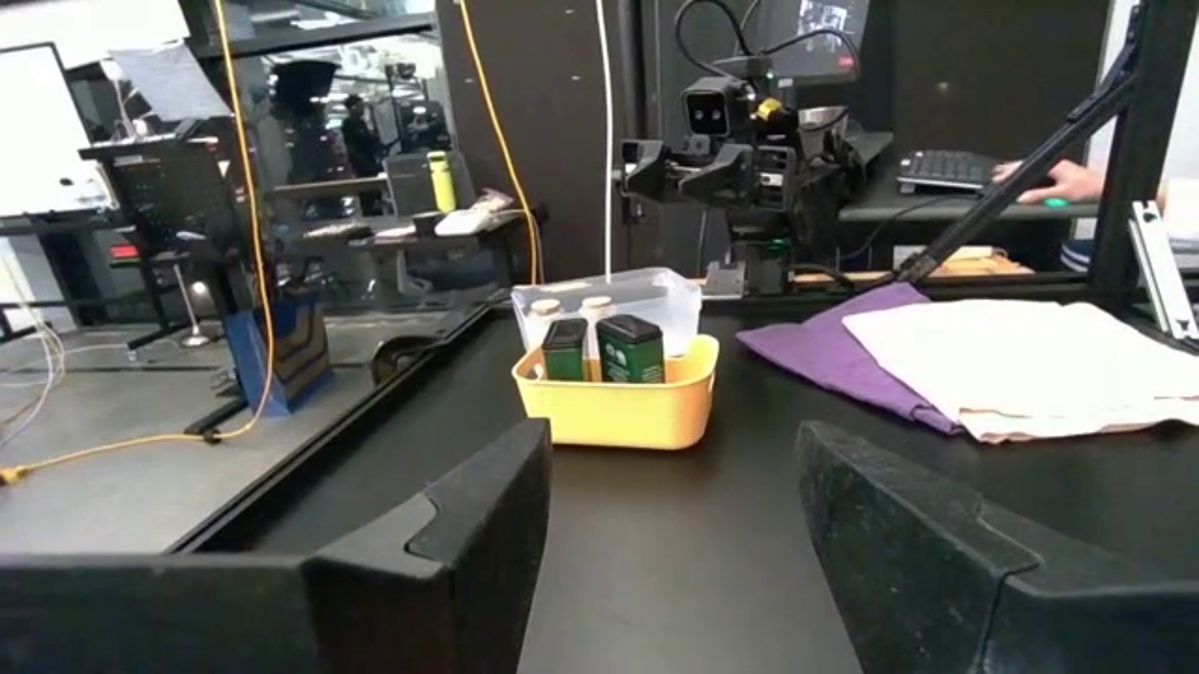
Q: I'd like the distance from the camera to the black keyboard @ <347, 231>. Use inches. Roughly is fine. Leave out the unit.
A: 92
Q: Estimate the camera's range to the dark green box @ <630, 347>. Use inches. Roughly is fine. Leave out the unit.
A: 18
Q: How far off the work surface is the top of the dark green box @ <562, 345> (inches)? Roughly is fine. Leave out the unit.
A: 3
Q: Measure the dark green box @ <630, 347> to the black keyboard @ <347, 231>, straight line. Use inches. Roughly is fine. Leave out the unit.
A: 86
